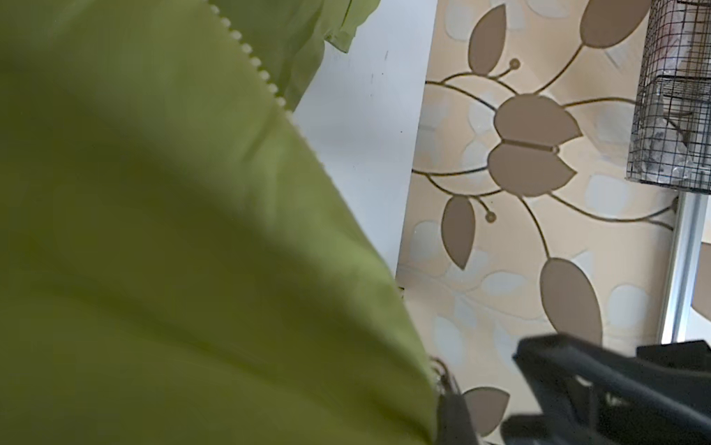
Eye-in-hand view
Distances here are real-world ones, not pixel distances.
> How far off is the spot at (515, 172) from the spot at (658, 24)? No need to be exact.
A straight line from the spot at (658, 24) to the spot at (515, 172) would be 284 millimeters long.
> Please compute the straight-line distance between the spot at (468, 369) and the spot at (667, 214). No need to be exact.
The Euclidean distance from the spot at (468, 369) to the spot at (667, 214) measures 387 millimeters.
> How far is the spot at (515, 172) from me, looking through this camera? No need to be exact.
Relative to the camera, the spot at (515, 172) sits at a depth of 715 millimeters.
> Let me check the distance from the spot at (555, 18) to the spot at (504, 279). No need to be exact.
As the crow flies, the spot at (555, 18) to the spot at (504, 279) is 397 millimeters.
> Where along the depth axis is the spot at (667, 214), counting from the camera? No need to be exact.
Seen from the camera, the spot at (667, 214) lies at a depth of 628 millimeters.
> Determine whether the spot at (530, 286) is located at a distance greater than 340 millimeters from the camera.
yes
